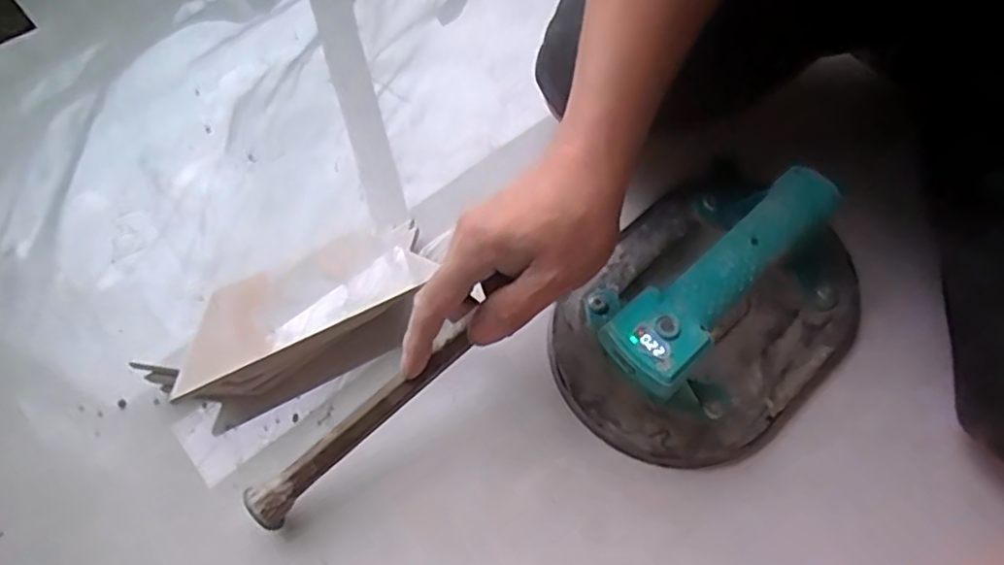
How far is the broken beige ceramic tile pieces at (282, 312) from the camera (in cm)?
42.4
